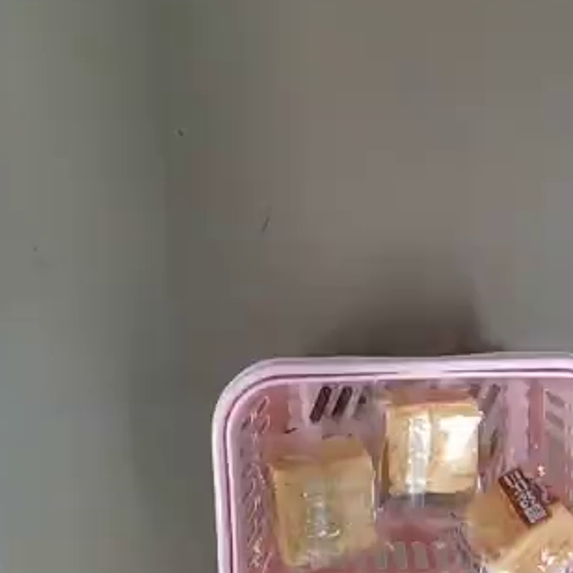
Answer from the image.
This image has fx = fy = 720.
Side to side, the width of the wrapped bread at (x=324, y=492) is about 7 cm.
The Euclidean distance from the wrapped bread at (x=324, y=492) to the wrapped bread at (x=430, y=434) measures 9 cm.
